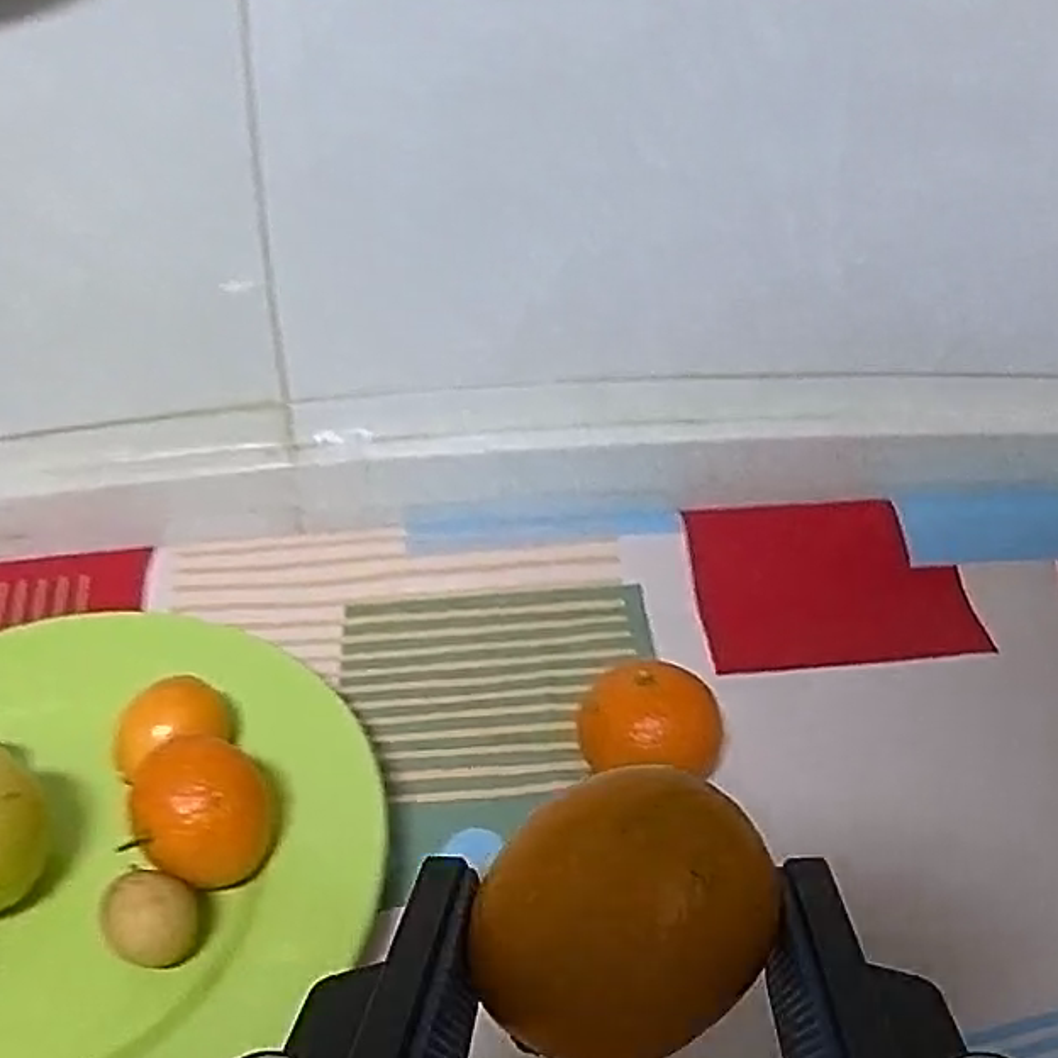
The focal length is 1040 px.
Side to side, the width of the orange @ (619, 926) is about 33 mm.
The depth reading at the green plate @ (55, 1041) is 219 mm.
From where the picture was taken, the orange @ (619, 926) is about 99 mm away.
